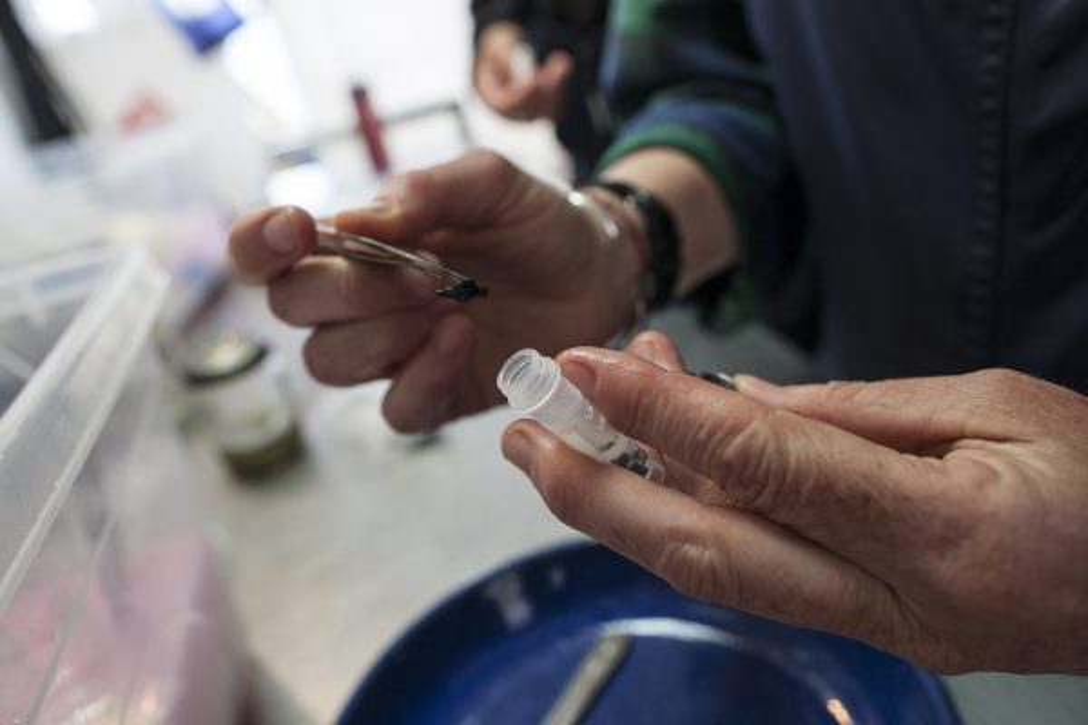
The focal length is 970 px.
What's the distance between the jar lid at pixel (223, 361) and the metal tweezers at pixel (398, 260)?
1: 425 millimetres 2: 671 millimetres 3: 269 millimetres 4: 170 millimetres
4
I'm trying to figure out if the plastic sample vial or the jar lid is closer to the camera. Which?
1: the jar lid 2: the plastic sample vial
2
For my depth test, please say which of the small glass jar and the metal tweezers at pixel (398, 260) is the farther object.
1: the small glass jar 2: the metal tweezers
1
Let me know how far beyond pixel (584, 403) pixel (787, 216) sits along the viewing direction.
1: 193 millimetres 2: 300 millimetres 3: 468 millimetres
1
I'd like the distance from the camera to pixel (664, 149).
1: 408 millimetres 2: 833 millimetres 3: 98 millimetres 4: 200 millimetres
1
